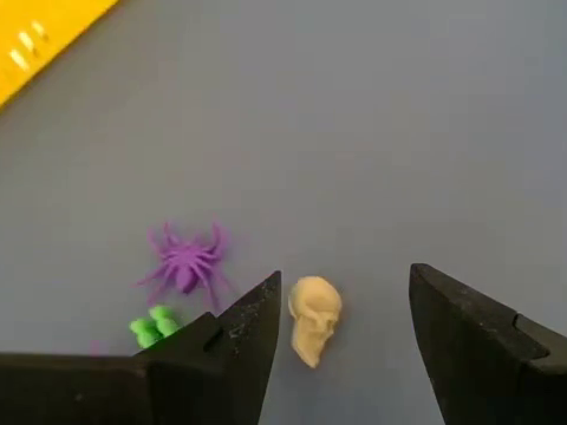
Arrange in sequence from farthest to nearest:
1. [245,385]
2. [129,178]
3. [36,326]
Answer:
[129,178] > [36,326] > [245,385]

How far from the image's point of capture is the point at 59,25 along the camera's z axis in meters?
0.159

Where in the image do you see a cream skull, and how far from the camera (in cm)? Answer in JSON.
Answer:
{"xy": [313, 319], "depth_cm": 10.7}

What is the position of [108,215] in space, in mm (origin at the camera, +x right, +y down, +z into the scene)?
(-62, 1, 138)

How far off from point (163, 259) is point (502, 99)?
142 millimetres

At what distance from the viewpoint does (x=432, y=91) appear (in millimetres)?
152

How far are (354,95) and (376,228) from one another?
58 millimetres

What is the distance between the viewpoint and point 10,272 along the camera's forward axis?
132 millimetres

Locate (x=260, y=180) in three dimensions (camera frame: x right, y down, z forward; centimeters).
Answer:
(-0.8, -1.2, 14.0)

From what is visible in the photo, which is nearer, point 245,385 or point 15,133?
point 245,385

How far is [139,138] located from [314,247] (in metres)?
0.081

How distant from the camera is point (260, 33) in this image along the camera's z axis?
0.560ft

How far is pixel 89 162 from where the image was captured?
148 mm

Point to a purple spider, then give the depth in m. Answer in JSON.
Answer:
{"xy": [190, 260], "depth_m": 0.125}

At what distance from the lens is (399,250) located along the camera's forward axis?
0.412ft

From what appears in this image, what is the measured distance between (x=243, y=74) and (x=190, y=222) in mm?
69

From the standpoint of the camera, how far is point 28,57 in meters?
0.155

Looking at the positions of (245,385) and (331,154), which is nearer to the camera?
(245,385)

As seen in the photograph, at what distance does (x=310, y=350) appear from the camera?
10.7cm
